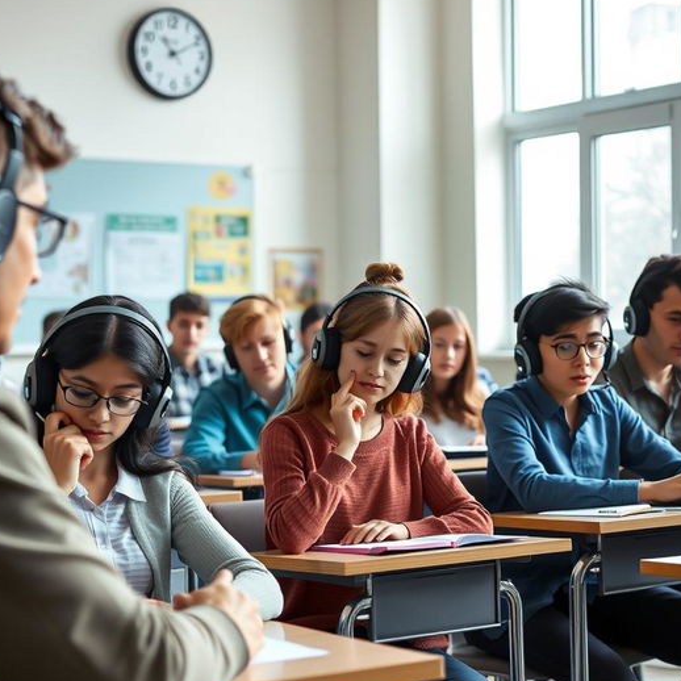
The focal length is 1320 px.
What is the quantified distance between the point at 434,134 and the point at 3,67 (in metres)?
2.47

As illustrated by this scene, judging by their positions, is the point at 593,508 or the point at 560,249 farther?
the point at 560,249

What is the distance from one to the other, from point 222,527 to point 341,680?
3.54ft

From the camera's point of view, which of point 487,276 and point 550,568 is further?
point 487,276

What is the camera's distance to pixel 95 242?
7.04 metres

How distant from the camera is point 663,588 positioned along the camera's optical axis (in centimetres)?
333

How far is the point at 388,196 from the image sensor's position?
756 centimetres

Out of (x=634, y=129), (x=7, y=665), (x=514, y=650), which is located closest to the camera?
(x=7, y=665)

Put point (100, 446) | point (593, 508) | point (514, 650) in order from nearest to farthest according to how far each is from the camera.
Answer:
point (100, 446) → point (514, 650) → point (593, 508)

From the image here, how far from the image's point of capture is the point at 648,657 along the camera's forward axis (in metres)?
3.18

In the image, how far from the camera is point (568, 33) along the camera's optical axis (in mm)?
7183

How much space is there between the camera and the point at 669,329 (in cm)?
411

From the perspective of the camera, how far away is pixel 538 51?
24.4 feet

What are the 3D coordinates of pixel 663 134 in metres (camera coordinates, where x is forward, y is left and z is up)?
(6.60, -1.60, 1.02)

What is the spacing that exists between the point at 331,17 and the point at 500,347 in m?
2.22

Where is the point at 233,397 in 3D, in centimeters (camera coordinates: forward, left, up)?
(483, 39, -21)

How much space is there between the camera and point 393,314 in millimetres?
2978

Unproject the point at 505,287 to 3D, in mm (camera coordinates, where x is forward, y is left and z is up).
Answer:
(7612, -948, 306)

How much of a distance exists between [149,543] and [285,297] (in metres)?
5.40

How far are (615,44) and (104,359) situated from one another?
5.11 metres

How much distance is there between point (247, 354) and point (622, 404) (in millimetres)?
1584

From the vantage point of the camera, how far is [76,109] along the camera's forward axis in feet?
23.2

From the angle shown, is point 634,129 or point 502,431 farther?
point 634,129
